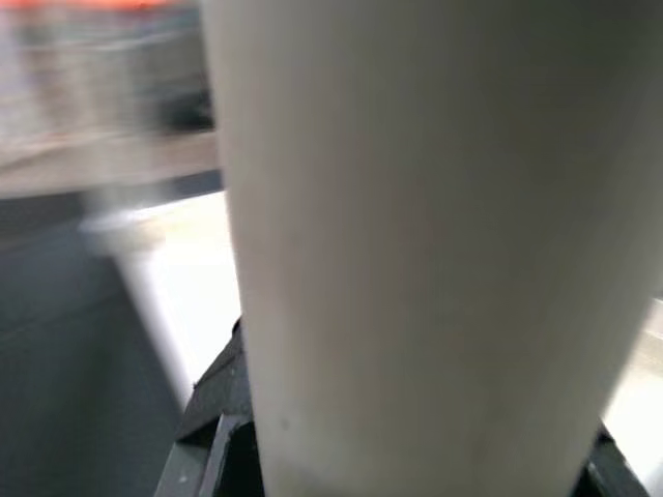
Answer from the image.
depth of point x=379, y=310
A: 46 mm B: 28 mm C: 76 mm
A: 46 mm
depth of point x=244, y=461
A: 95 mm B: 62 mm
B: 62 mm
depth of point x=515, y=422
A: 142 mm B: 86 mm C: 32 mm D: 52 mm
D: 52 mm
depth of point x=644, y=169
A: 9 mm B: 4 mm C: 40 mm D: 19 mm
C: 40 mm
